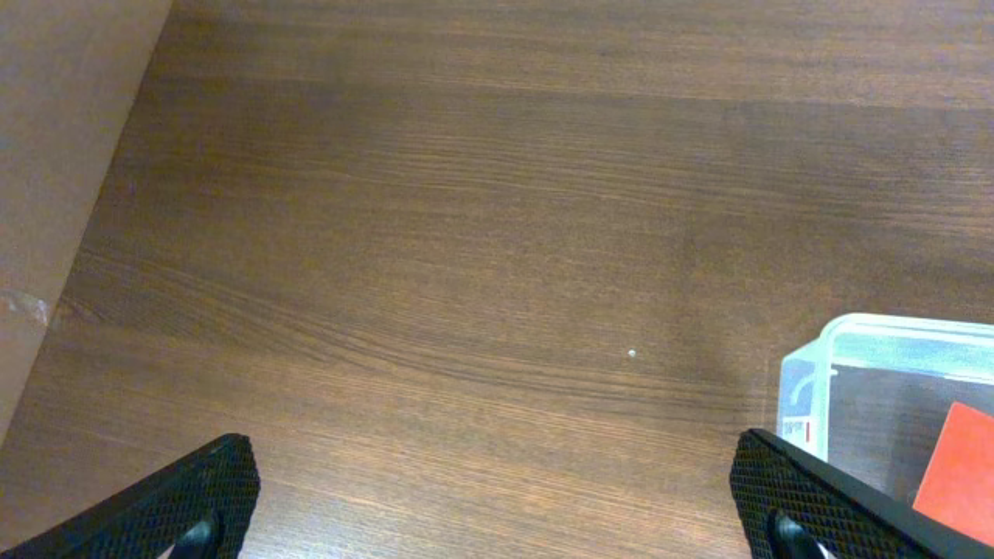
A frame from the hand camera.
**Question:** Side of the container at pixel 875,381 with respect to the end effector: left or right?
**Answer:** Right.

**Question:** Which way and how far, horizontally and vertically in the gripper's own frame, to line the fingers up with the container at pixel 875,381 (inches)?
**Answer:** 10.5 inches to the right; 5.8 inches down.

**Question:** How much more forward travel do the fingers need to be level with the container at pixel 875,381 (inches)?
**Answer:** 8.5 inches.

